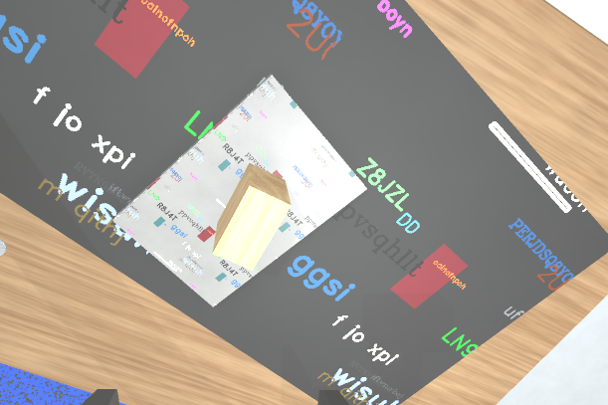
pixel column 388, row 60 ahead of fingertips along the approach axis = 22.8 cm
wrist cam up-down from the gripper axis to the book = up by 0.5 cm
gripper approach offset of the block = 16.1 cm
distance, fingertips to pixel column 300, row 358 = 31.5 cm
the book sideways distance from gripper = left by 2.0 cm
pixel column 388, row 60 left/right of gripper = right
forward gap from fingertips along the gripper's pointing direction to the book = 21.3 cm
